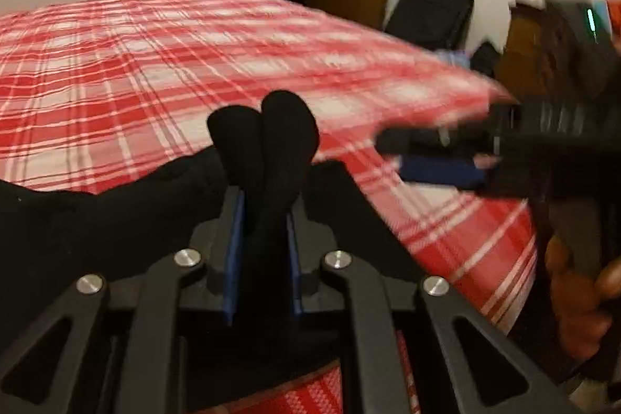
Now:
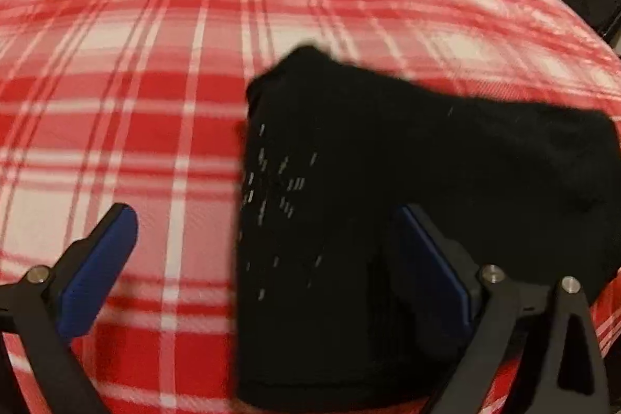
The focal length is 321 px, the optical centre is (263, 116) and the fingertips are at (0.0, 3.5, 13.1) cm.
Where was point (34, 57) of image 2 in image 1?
out of view
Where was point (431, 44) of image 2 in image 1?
[165, 135]
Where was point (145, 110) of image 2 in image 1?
out of view
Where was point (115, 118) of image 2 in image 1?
out of view
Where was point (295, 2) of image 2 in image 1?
[56, 127]
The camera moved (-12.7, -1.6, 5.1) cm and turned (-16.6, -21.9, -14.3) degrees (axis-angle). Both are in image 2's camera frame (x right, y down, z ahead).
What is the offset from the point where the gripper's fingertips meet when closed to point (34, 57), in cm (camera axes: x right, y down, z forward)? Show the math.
In image 1: out of view, so can't triangulate
Depth by eye: about 23.0 cm
Right of the camera: about -20.4 cm
Down from the camera: about -5.3 cm
From the fingertips = (right, down, depth) - fingertips = (-20.4, -5.3, 23.0) - (0.0, 3.5, 13.1) = (-20.4, -8.8, 9.9) cm
Between the fingers? no
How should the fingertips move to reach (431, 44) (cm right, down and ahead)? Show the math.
In image 1: (165, 135)
Lens distortion: too large to triangulate
Depth by eye: about 27.2 cm
Right of the camera: about 16.1 cm
Down from the camera: about -6.9 cm
From the fingertips = (right, down, depth) - fingertips = (16.1, -6.9, 27.2) - (0.0, 3.5, 13.1) = (16.1, -10.4, 14.1) cm
Between the fingers? no
